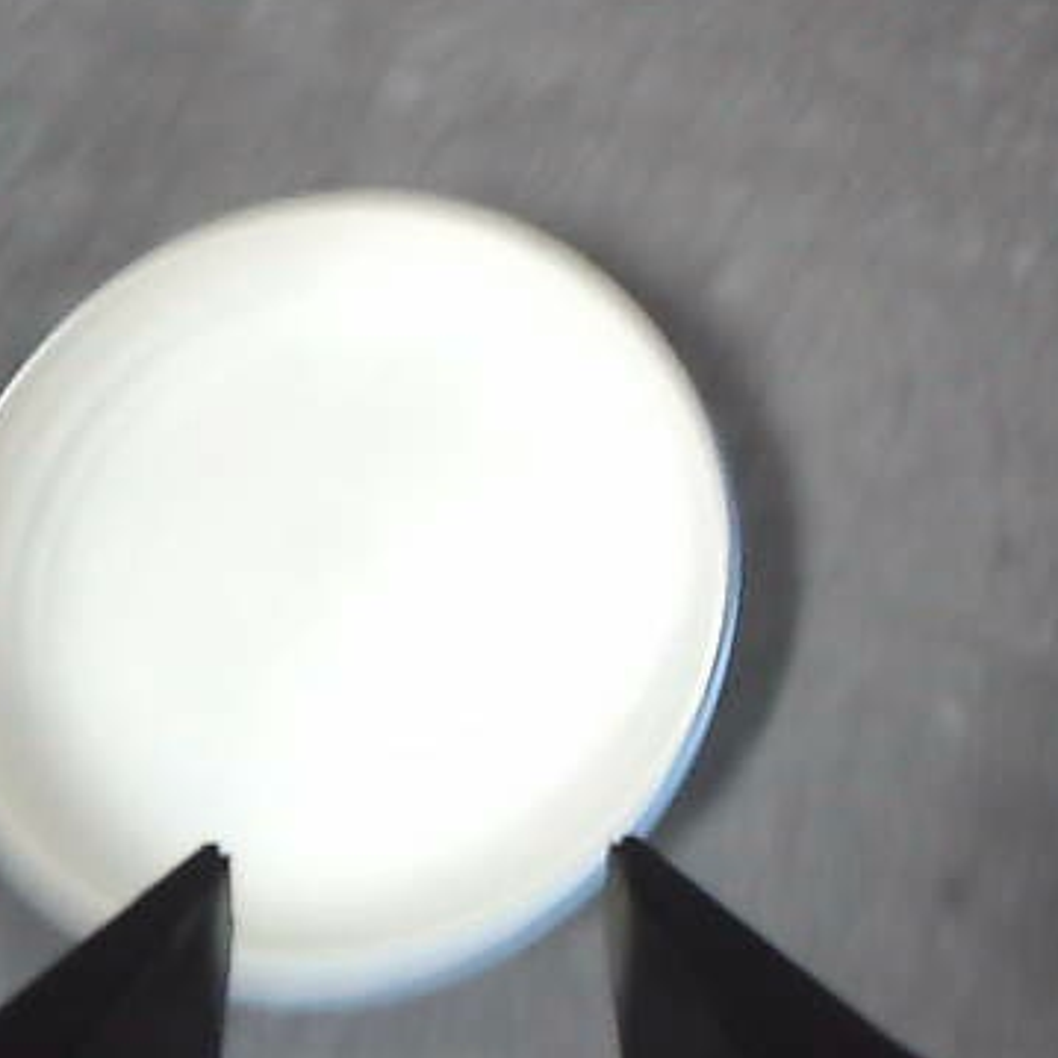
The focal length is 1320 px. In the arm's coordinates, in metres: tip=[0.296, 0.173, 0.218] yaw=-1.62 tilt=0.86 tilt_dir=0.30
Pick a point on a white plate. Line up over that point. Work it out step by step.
White plate: pixel (328, 590)
Going straight down, the gripper lands at: (736, 1054)
Gap right in the image: about -0.092 m
Gap up in the image: about 0.114 m
Image right, in the arm's axes = (cos(yaw), sin(yaw)) = (cos(-1.62), sin(-1.62)) = (-0.049, -0.999)
Image up, in the arm's axes = (-sin(yaw), cos(yaw)) = (0.999, -0.049)
Move = gap right * image right + gap up * image up = -0.092 * (-0.049, -0.999) + 0.114 * (0.999, -0.049) = (0.118, 0.086) m
Goal = tip + move = (0.296, 0.173) + (0.118, 0.086) = (0.414, 0.259) m
Distance to move = sqrt(0.118^2 + 0.086^2) = 0.146 m
Lined up to begin with (within 0.02 m)? 0.146 >= 0.02, so no
